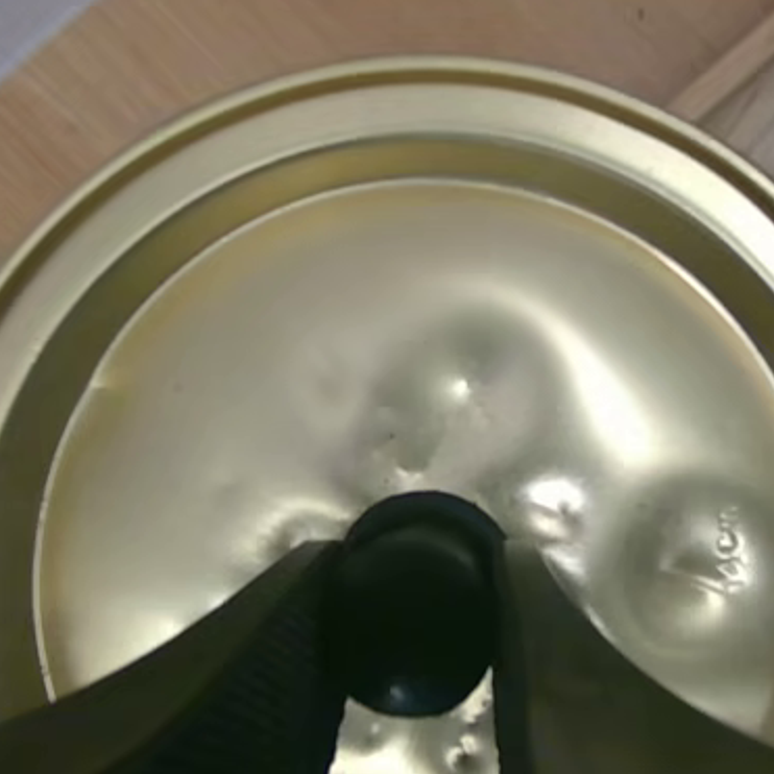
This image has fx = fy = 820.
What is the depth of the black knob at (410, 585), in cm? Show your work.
True size ~ 3.3 cm
Edges: (410, 495), (410, 716)
Apparent size = 716 - 495 = 221 px
Depth = focal length * true size / apparent size = 820 * 3.3 / 221 = 12.2 cm
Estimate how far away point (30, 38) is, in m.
0.249
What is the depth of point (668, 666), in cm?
14.4
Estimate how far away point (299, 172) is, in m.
0.142
